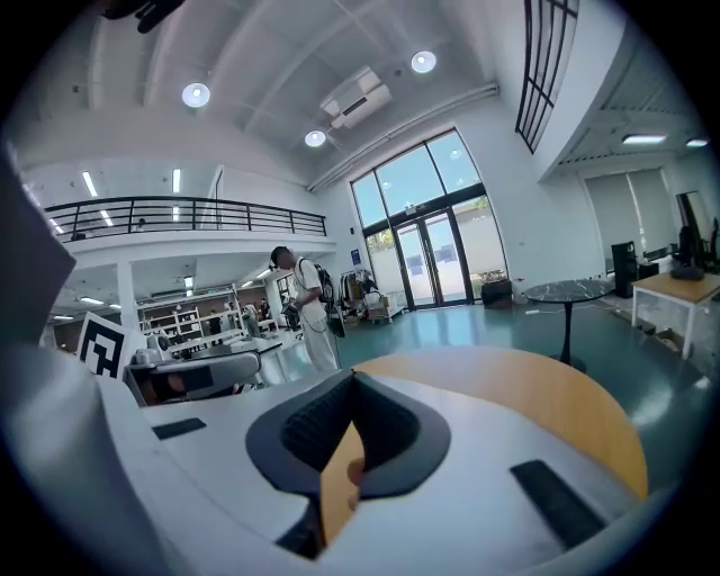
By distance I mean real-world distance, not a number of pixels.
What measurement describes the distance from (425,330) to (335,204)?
13.515 feet

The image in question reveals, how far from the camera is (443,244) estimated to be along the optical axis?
3.45 meters

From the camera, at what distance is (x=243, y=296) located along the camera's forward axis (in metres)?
5.42

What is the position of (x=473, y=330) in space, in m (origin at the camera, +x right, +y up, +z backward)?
(1.688, -0.607, -2.153)

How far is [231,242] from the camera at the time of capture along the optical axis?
2724 millimetres

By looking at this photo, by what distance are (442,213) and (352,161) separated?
2.60 m

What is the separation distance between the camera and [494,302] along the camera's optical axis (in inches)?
104.43

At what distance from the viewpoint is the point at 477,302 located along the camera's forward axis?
125.14 inches

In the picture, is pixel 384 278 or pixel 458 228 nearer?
pixel 458 228

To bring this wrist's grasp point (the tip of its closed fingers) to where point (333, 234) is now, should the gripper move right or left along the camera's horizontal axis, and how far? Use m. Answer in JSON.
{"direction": "left", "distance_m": 0.667}

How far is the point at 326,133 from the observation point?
121.73 inches

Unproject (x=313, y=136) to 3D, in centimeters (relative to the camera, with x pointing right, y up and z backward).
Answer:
(-93.4, 329.5, -292.1)

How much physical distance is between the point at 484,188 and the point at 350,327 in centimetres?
426.9

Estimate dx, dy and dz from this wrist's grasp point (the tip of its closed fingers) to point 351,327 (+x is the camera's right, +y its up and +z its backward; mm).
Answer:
(-110, -905, -3943)

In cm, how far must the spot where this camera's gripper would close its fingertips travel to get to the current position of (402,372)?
53.4

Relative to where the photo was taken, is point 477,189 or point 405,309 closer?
point 477,189

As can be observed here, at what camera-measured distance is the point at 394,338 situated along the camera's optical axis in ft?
9.09

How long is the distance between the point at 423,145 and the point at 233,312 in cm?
536.3

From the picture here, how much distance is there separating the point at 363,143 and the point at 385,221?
2075mm

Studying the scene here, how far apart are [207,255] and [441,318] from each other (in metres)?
4.47

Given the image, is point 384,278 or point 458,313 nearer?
point 458,313

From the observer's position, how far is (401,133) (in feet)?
10.11

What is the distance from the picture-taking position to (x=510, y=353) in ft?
1.36

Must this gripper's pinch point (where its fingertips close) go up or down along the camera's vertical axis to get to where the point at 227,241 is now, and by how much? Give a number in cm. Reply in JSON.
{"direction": "up", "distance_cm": 92.9}

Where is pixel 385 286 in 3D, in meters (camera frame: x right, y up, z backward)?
(0.755, 0.052, -4.415)
